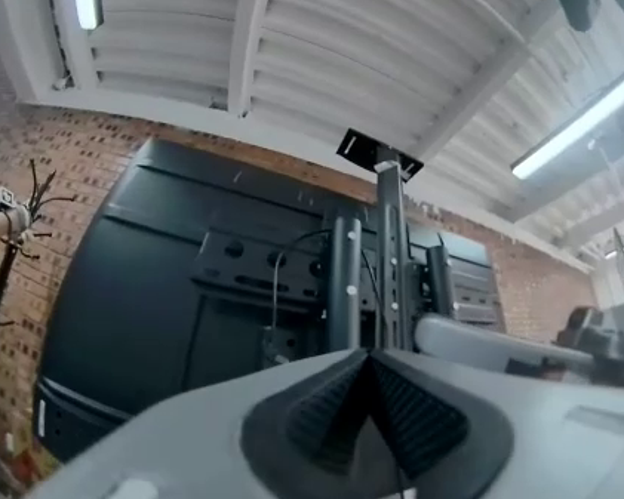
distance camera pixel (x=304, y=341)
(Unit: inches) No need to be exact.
Around 14in.

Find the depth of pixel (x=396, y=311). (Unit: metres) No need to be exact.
Around 0.36m.

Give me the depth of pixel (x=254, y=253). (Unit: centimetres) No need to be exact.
Around 34cm.

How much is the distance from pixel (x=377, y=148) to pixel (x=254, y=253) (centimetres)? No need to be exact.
Around 43cm.

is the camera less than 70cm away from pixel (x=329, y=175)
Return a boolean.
False

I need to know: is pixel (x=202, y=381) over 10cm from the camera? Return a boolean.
True

